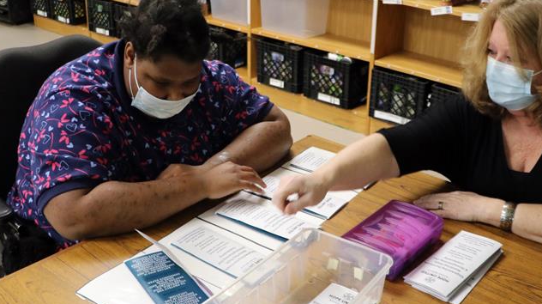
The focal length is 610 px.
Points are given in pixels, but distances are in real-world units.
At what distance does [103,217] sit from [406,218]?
68 cm

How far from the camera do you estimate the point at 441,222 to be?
4.45 ft

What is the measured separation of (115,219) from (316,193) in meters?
0.46

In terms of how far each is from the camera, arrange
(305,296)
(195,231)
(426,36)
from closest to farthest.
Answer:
(305,296)
(195,231)
(426,36)

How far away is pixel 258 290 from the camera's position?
112 centimetres

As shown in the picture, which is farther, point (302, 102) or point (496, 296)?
point (302, 102)

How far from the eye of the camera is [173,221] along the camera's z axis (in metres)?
1.44

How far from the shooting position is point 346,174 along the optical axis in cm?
150

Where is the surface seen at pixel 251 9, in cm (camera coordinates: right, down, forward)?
(-13, -97, 413)

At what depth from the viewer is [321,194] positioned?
1434 millimetres

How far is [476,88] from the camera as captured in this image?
60.5 inches

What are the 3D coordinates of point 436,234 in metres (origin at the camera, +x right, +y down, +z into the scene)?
(0.37, 0.18, 1.33)

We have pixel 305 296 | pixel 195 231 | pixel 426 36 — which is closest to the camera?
pixel 305 296

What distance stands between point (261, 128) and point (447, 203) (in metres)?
0.57

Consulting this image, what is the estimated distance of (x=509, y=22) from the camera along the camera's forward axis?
1427 millimetres

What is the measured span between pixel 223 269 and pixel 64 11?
510 centimetres

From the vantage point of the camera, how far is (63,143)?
1.38 m

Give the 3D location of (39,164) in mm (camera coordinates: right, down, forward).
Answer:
(-517, 28, 1373)

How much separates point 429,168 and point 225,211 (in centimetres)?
56

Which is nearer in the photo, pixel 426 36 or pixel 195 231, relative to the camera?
pixel 195 231

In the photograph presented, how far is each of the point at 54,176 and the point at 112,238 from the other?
186 mm

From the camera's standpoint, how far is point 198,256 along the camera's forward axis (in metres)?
1.30

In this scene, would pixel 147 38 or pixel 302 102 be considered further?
pixel 302 102
